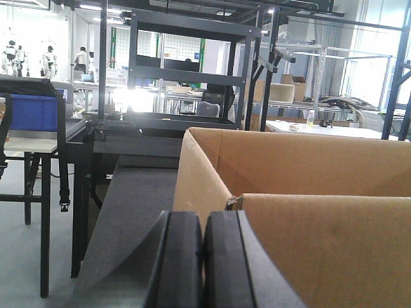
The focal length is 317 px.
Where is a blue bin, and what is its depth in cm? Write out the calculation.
Location: (32, 109)
Endpoints: (33, 130), (35, 96)
Apparent span = √((35 − 33)² + (130 − 96)²) = 34 px
Actual span ≈ 16.5 cm
Distance from the camera = focal length × actual span ÷ apparent span = 317 × 16.5 ÷ 34 = 153.8 cm
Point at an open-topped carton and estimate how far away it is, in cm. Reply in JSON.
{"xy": [321, 243], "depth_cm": 23.9}
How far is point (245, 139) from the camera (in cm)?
49.5
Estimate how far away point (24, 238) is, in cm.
194.0
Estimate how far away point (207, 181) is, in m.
0.306
